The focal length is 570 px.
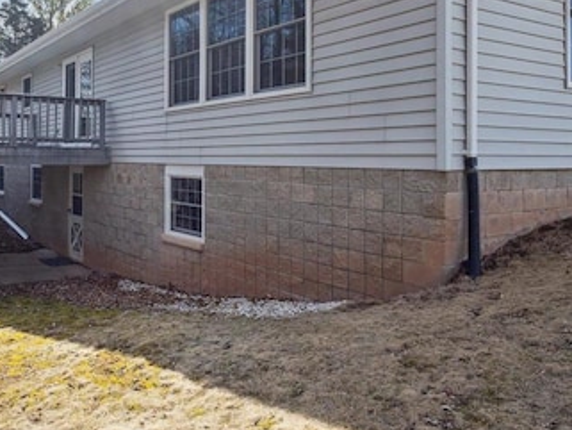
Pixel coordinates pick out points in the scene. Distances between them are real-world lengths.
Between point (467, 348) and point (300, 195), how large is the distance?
297cm

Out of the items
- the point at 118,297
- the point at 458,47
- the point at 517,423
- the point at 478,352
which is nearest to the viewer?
the point at 517,423

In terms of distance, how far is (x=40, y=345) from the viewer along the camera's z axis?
5269 millimetres

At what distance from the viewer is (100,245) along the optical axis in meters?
10.8

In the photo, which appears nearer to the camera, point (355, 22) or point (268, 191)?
point (355, 22)

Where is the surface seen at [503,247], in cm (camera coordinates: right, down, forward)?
(197, 27, 590)

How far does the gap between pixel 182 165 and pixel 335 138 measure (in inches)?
125

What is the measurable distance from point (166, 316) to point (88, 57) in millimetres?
7653

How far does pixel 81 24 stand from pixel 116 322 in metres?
6.46

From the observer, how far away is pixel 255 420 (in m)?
3.29

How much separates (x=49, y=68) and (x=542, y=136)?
1168cm

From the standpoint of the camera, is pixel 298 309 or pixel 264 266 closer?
pixel 298 309

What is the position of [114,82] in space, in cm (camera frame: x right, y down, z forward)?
(-325, -251, 1032)

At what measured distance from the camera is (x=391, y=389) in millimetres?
3483

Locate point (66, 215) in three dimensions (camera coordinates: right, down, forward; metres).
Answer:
(-4.90, 0.02, 12.14)

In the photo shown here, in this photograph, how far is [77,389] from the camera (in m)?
4.07

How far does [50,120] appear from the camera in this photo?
31.8 feet

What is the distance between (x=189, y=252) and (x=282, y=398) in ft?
16.6

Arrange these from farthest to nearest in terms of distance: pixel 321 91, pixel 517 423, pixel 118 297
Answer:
pixel 118 297 > pixel 321 91 > pixel 517 423

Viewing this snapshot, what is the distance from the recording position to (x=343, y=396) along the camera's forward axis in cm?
346

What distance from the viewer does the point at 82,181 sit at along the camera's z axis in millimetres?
11426

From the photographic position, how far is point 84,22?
32.0ft

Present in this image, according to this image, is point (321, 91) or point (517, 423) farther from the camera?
point (321, 91)
